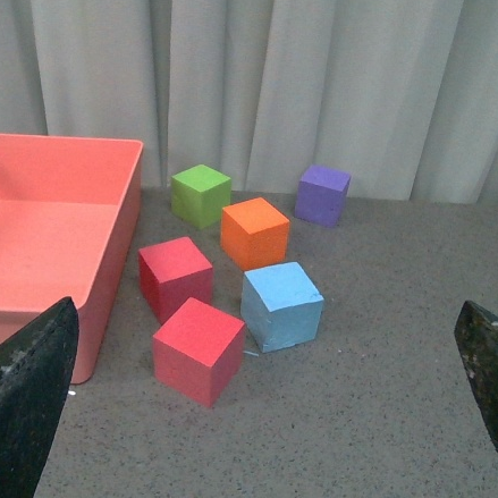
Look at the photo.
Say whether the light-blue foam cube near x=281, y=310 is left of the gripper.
no
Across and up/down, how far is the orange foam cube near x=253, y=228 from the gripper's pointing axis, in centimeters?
2.8 cm right; 19.5 cm down
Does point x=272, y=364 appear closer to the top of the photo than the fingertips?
no
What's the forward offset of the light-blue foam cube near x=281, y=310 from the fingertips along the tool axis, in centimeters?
~25.1 cm
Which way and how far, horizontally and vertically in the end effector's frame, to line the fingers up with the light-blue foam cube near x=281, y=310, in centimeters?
4.6 cm right; 20.8 cm down
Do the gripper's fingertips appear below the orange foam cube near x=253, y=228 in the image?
yes
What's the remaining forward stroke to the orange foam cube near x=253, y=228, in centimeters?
~38.3 cm
